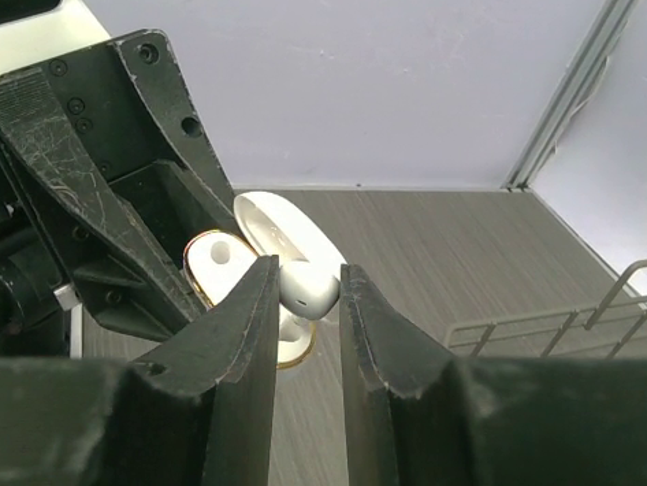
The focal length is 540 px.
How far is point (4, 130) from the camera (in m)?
0.175
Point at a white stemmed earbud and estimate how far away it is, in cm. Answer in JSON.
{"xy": [308, 289], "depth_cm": 14.1}
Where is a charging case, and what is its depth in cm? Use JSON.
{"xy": [275, 227], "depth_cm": 16.9}
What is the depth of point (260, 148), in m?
0.764
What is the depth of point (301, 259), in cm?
16.3
